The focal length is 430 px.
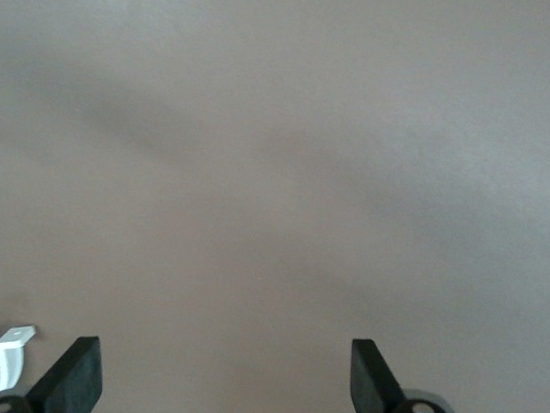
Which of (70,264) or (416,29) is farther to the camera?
(70,264)

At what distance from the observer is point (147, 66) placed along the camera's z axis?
0.317m

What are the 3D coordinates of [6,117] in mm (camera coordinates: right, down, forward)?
(-215, -71, 325)

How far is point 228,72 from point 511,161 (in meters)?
0.235

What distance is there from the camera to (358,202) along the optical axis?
35.4cm

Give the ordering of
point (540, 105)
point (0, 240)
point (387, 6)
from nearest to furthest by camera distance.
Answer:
point (387, 6) < point (540, 105) < point (0, 240)

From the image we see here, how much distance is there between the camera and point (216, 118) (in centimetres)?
33.0

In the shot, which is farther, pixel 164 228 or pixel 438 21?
pixel 164 228

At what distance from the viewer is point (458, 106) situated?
332 mm

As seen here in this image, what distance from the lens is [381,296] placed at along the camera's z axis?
0.382 m

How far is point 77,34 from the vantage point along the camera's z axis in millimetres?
308

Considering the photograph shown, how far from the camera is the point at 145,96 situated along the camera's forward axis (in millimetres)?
324

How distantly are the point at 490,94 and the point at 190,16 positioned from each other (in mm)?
234

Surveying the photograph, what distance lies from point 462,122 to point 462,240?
0.100m

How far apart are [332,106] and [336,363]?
0.236 metres

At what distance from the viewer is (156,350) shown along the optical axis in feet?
1.292

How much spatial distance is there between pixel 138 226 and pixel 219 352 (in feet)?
0.464

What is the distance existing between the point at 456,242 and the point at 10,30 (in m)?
0.393

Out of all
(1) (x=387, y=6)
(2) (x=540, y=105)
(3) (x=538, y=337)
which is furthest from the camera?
(3) (x=538, y=337)

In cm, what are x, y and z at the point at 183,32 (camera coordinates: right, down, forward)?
(-6.8, -13.0, 31.0)

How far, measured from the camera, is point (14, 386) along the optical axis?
0.400m

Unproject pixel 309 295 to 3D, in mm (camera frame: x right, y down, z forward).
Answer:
(30, 79, 380)

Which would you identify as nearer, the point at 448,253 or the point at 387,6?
the point at 387,6
